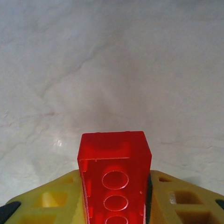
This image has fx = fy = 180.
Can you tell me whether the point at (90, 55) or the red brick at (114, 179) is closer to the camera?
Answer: The red brick at (114, 179)
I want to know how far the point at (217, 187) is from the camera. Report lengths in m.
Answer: 0.18m
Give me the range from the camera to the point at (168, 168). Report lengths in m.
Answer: 0.17m
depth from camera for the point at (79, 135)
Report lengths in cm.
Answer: 15cm
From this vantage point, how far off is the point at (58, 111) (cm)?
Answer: 14cm
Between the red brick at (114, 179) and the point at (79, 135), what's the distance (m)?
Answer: 0.08m
